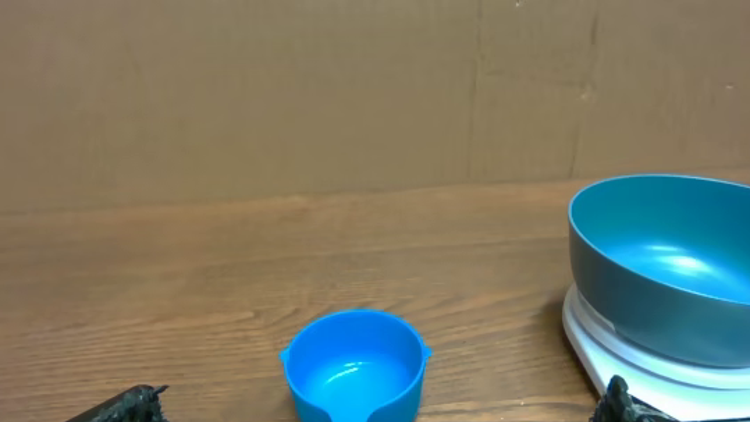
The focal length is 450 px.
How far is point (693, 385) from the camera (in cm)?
27.6
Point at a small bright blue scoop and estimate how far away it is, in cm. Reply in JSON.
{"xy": [354, 360], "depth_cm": 32.0}
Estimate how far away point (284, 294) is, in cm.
41.5
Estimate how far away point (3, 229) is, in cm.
56.0
